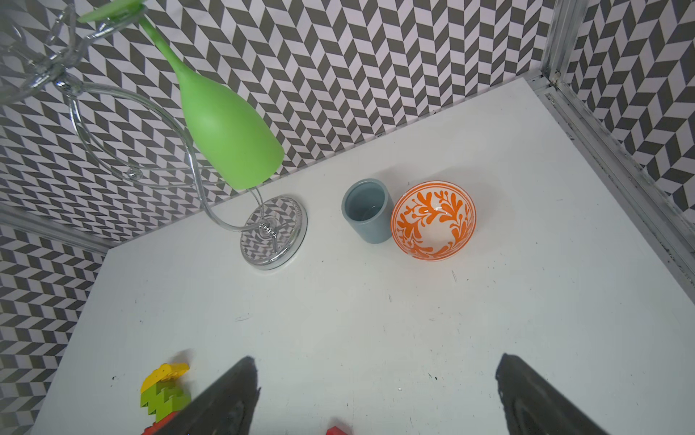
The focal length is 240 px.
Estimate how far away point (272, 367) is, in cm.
37.2
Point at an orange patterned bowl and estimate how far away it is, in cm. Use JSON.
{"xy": [432, 220], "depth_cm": 35.3}
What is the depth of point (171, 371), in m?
0.401
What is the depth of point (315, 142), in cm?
53.8
